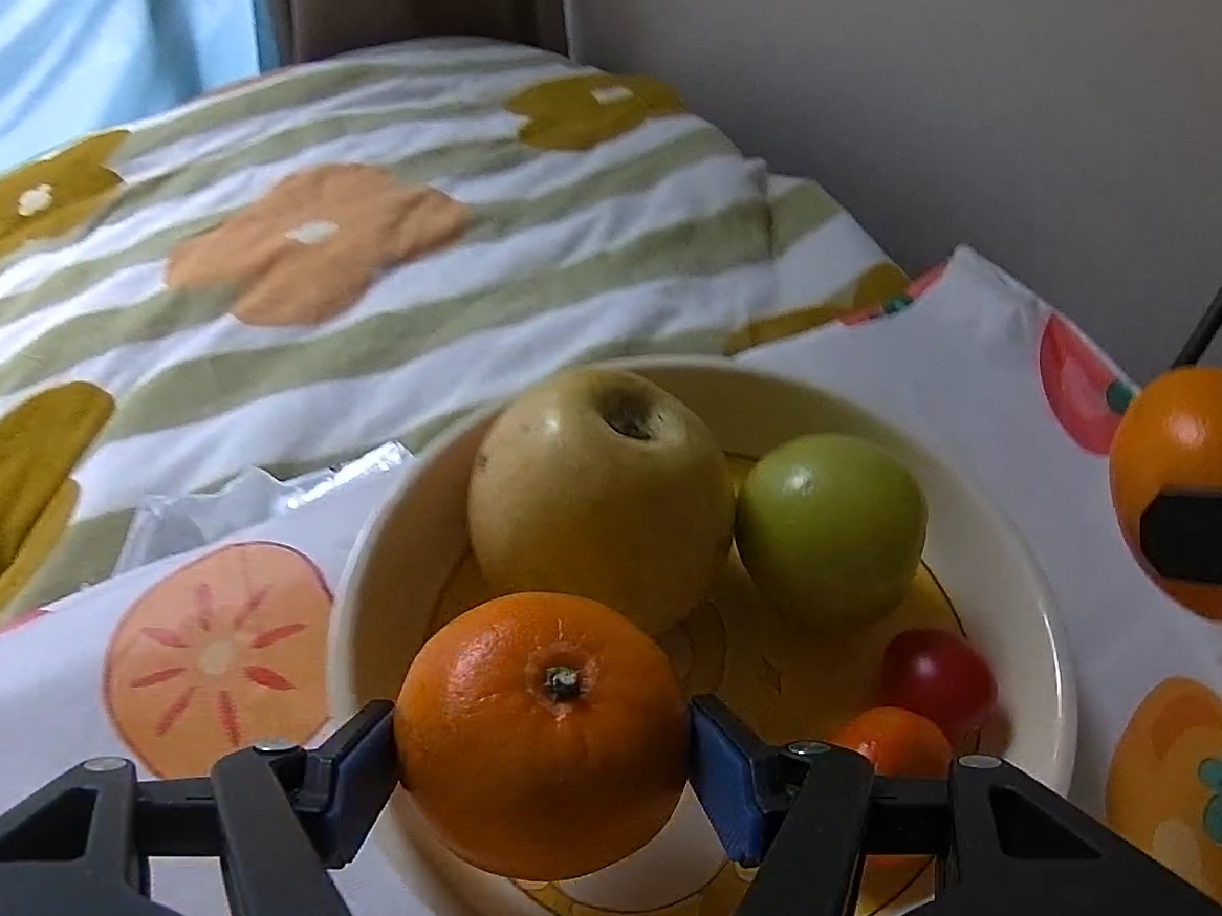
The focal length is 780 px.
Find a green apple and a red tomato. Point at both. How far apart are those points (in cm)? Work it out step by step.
Green apple: pixel (833, 514), depth ~ 19.2 cm
Red tomato: pixel (933, 674), depth ~ 18.6 cm
Offset across the image ~ 5.1 cm
Depth offset = 19.2 - 18.6 = 0.6 cm
Distance = sqrt(offset across the image**2 + depth offset**2) = sqrt(5.1**2 + 0.6**2) = 5.1 cm
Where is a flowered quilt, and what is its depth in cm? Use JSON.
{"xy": [286, 273], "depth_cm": 64.9}
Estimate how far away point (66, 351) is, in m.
0.594
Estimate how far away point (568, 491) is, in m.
0.184
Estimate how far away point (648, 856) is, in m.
0.182
